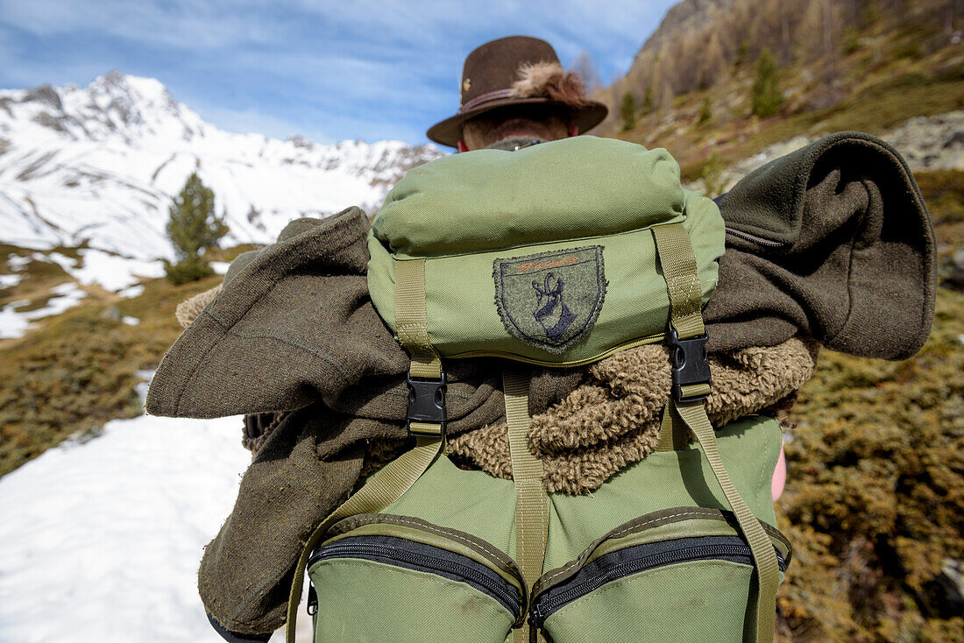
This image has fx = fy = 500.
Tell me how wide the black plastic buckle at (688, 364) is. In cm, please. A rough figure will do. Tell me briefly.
Probably around 3 centimetres.
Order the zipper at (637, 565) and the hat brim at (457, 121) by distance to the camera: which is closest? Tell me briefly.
The zipper, by the look of it.
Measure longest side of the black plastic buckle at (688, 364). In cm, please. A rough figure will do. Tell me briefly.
6 centimetres end to end.
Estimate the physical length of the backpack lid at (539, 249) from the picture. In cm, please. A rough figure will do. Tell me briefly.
Somewhere around 29 centimetres.
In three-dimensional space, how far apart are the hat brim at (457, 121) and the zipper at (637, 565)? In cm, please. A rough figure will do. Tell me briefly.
Somewhere around 66 centimetres.
